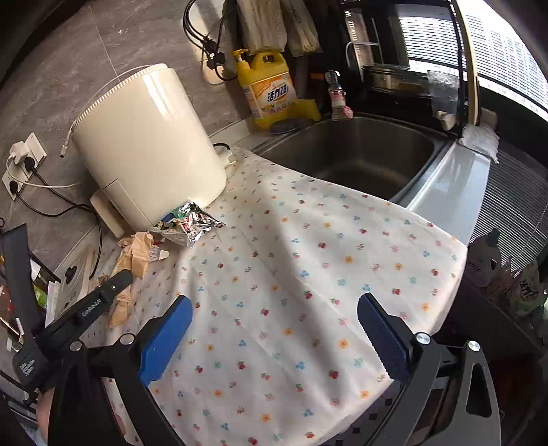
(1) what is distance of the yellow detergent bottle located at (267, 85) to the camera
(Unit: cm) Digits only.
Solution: 44.6
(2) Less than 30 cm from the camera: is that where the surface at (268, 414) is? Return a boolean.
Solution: true
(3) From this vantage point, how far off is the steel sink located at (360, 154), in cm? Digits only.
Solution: 49.8
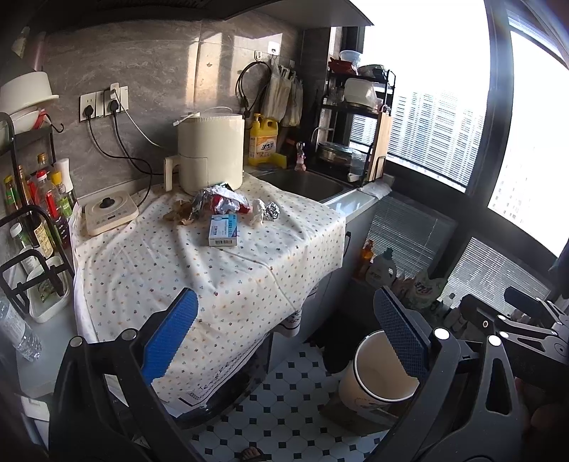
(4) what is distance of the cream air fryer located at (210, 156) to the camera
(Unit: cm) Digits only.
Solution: 59.9
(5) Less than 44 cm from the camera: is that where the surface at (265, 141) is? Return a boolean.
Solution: false
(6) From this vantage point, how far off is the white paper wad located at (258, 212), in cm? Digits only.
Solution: 56.0
